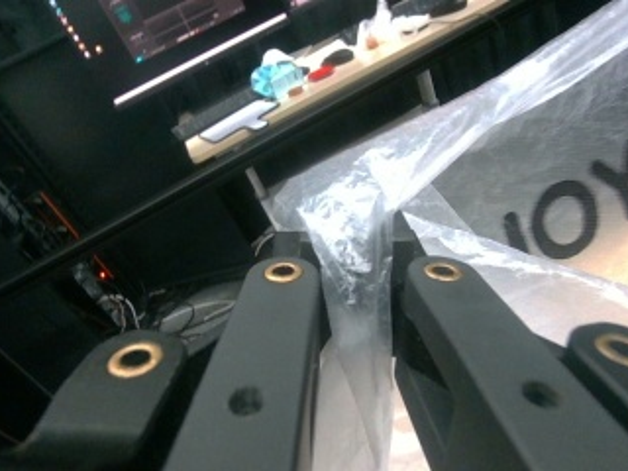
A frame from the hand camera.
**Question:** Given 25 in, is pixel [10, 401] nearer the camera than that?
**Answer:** no

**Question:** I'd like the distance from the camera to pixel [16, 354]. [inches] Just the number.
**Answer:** 42

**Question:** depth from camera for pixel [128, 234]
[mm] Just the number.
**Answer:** 880

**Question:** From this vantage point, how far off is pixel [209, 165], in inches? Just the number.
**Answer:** 36

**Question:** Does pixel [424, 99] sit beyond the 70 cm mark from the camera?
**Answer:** yes

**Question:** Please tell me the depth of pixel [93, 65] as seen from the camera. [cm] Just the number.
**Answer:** 119

